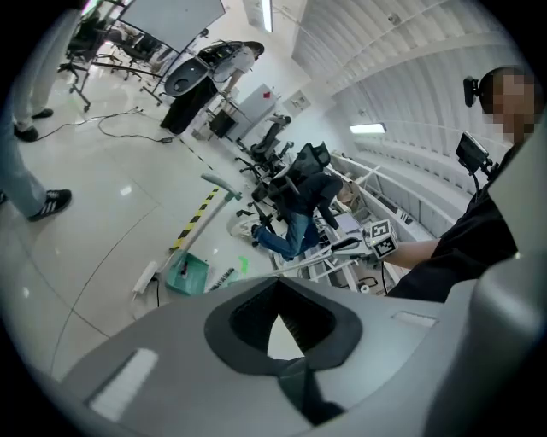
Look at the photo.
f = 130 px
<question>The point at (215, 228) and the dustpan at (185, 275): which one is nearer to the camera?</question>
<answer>The dustpan at (185, 275)</answer>
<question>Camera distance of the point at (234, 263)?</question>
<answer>~100.5 cm</answer>
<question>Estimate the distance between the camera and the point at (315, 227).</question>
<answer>~140.0 cm</answer>
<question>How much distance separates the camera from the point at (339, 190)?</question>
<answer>~114.3 cm</answer>
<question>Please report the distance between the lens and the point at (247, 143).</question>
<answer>~327.3 cm</answer>
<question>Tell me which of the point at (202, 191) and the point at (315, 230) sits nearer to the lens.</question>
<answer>The point at (202, 191)</answer>
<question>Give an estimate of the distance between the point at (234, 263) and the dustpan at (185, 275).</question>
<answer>~41.5 cm</answer>
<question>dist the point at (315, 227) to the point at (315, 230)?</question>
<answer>~3.9 cm</answer>
